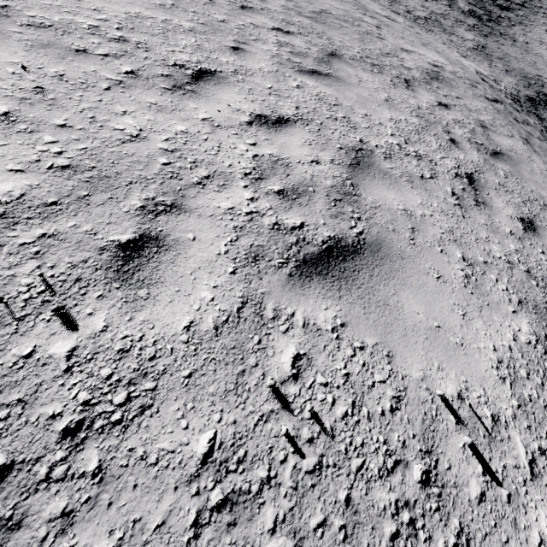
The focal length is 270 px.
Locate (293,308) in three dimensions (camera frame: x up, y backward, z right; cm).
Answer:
(-22, -171, 13)

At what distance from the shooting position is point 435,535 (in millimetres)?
1252

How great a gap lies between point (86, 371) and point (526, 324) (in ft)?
11.4

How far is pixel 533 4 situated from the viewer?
44.5m

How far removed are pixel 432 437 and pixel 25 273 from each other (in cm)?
229

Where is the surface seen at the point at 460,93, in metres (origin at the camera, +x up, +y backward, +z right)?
(5.30, -8.05, 5.50)

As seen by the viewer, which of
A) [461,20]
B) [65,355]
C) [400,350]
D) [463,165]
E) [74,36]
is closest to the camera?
[65,355]

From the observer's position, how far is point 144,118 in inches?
95.3

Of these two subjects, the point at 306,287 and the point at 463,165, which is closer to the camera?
the point at 306,287

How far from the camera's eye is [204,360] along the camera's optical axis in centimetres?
134

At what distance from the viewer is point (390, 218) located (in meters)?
2.77

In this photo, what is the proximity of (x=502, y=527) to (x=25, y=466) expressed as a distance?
2151 mm

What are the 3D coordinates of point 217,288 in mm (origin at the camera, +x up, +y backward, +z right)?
(-88, -1606, -329)

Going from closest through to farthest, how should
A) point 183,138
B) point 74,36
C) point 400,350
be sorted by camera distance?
point 400,350
point 183,138
point 74,36

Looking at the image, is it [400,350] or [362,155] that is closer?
[400,350]

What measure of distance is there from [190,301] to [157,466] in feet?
2.43

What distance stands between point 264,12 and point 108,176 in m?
6.73

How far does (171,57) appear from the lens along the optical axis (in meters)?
3.30

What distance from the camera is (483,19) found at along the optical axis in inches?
1357

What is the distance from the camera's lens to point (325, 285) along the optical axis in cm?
192

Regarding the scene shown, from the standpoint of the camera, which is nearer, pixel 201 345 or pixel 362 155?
pixel 201 345

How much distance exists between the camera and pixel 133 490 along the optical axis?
1.00m

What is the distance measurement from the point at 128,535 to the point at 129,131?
2.55 metres
